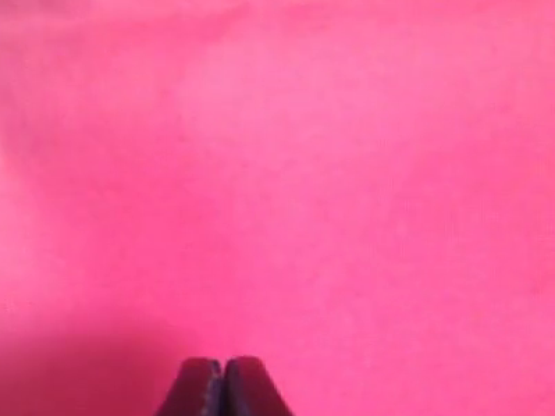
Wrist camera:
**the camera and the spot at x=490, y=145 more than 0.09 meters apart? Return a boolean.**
True

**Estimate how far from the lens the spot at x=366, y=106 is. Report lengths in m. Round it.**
0.14 meters

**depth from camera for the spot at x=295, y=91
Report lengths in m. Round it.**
0.14 meters

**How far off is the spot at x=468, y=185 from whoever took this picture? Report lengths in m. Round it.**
0.14 meters

